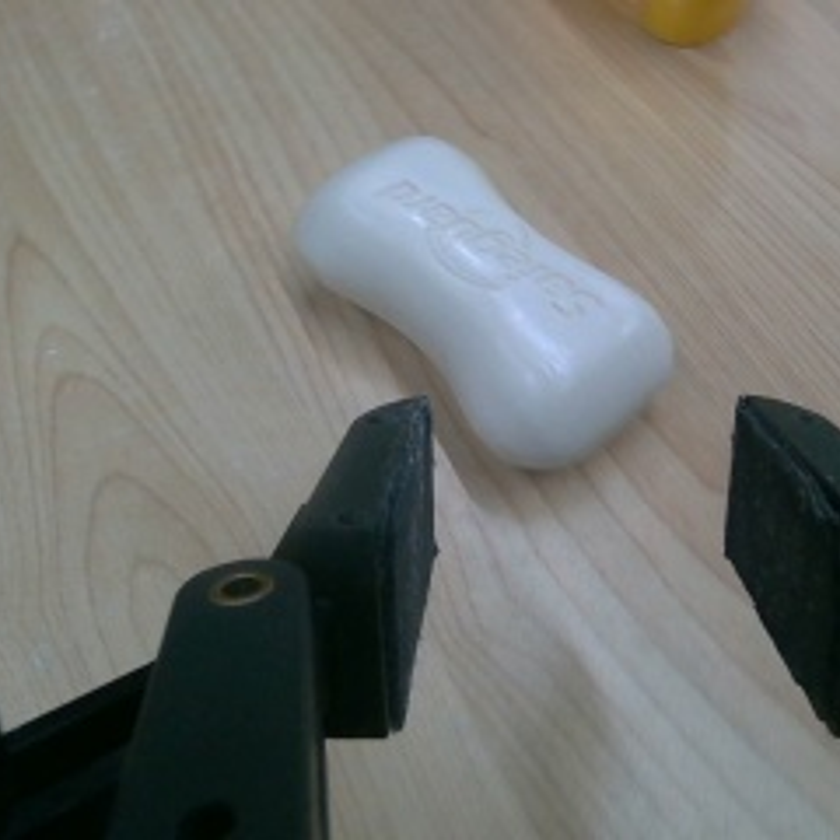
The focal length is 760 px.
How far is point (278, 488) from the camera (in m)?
0.168
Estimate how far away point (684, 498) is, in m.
0.176
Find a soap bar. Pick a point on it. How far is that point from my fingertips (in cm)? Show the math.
Where the fingertips would meet: pixel (583, 463), depth ~ 11.2 cm
Soap bar: pixel (547, 344), depth ~ 15.8 cm
Ahead = object depth - fingertip depth = 15.8 - 11.2 = 4.6 cm
Right of the fingertips ~ -0.4 cm
Down from the fingertips ~ -2.2 cm
Distance = sqrt(ahead**2 + right**2 + down**2) = sqrt(4.6**2 + (-0.4)**2 + (-2.2)**2) = 5.1 cm
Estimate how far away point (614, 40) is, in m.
0.258
